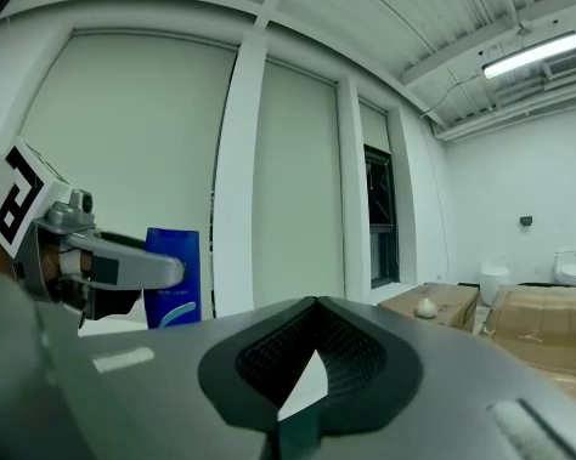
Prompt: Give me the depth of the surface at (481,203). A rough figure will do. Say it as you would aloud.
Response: One hundred sixty-three centimetres

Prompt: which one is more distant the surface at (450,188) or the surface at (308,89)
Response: The surface at (450,188)

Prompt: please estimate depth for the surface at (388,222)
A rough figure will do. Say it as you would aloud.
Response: One hundred eighty centimetres

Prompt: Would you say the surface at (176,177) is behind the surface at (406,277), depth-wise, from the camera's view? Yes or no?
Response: No

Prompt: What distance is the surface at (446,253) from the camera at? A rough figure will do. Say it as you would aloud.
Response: One hundred eighty-one centimetres

